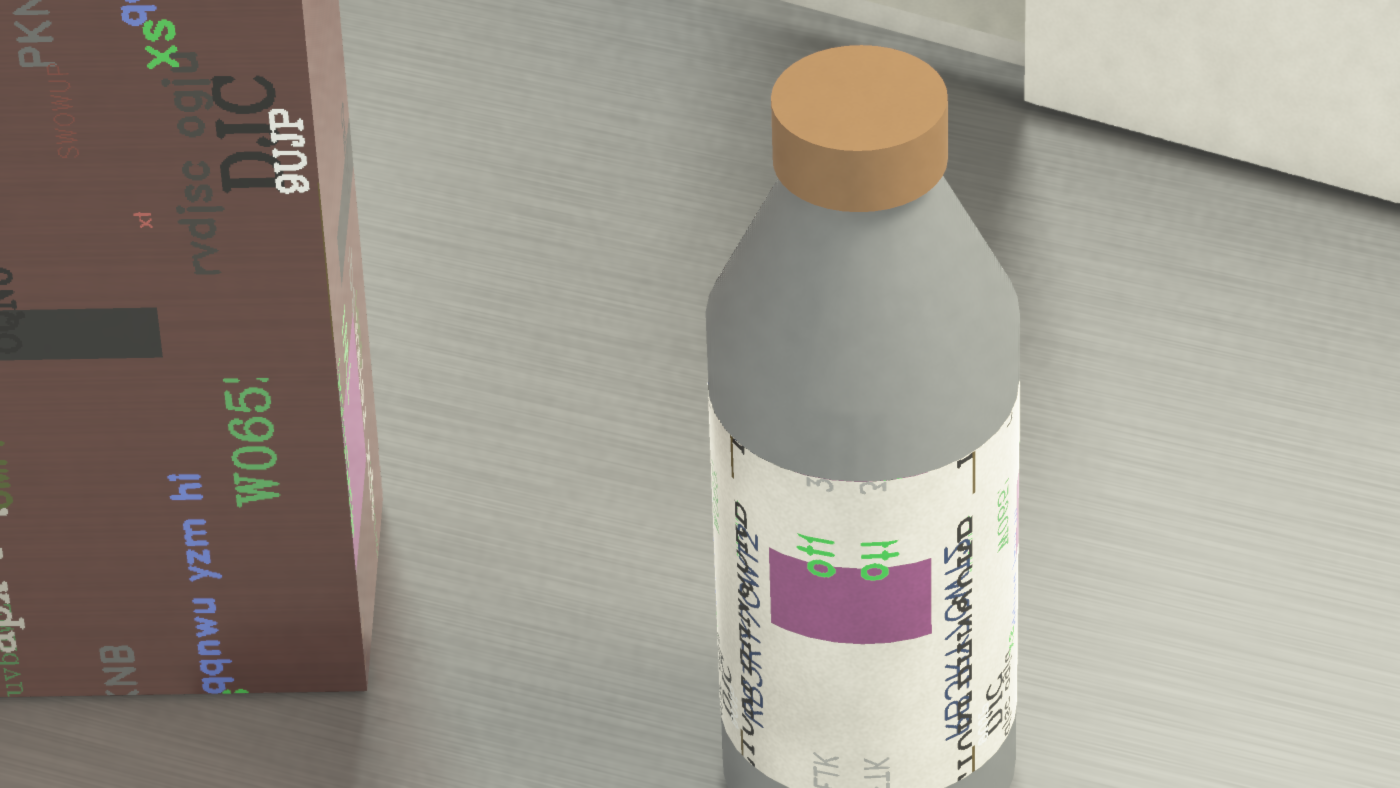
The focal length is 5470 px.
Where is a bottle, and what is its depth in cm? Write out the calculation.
Position in the image: (864, 451)
Endpoints: (709, 416), (1018, 416)
Size in pixels = 1018 - 709 = 309 px
Actual size ≈ 5.4 cm
Distance from the camera = focal length × actual size / size in pixels = 5470 × 5.4 / 309 = 95.6 cm
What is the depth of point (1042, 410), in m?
1.103
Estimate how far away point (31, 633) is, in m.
1.035
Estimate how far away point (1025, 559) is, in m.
1.068
